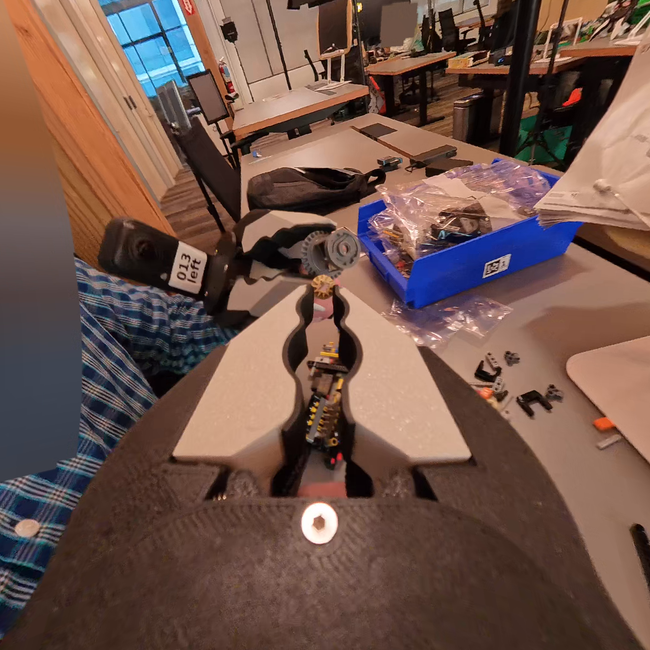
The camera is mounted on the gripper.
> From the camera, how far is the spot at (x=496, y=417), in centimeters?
~7 cm
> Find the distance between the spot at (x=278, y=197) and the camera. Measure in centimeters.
~77 cm
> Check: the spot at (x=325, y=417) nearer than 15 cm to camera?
no
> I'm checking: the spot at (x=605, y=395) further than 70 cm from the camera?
no
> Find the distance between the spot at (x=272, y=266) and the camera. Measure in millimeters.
~249 mm
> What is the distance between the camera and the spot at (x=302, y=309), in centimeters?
~12 cm
